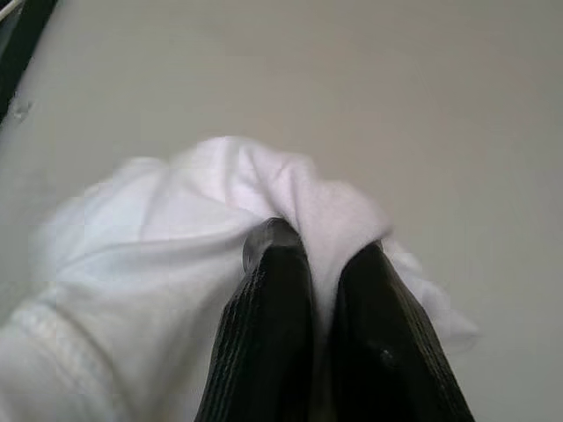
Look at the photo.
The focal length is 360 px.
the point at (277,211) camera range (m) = 0.090
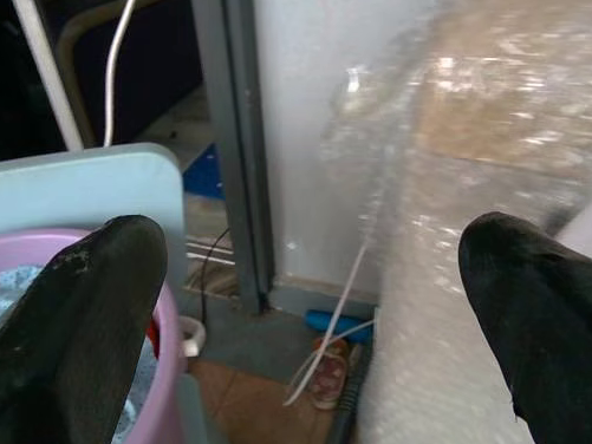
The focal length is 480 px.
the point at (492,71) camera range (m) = 0.185
